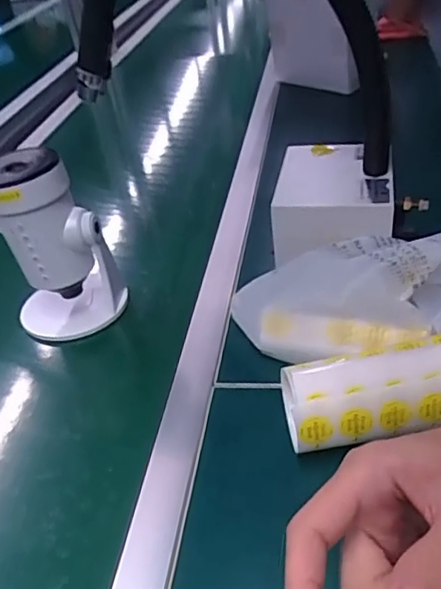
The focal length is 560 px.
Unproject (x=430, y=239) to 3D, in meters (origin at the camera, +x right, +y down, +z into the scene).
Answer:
(0.197, -0.050, 0.520)

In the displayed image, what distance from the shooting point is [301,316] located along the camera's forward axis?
54.1cm

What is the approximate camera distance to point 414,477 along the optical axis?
8.57 inches

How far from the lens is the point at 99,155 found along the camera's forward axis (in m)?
1.687

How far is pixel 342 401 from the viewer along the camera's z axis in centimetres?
42.0

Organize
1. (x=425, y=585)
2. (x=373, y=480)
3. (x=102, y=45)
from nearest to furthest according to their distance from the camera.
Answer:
(x=425, y=585) < (x=373, y=480) < (x=102, y=45)

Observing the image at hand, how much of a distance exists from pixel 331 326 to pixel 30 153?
337mm

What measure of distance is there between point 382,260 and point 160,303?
268 mm

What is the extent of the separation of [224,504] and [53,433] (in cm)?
17.5

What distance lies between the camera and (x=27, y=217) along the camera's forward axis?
1.828 ft

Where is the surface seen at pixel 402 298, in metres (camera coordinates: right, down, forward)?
(0.173, 0.004, 0.521)

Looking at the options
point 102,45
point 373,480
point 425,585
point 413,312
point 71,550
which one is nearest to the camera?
point 425,585

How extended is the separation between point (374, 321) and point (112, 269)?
299mm

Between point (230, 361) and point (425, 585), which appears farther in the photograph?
point (230, 361)

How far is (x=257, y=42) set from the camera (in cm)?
211.4

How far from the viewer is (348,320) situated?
530 mm

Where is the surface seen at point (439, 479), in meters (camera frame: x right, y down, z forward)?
(0.089, 0.075, 0.215)

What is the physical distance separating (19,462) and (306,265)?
0.324 m

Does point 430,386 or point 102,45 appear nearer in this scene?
point 430,386

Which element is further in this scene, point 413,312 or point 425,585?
point 413,312

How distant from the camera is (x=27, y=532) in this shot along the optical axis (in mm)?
431

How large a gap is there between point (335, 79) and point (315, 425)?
91.9 cm

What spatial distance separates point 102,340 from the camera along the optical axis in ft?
2.102
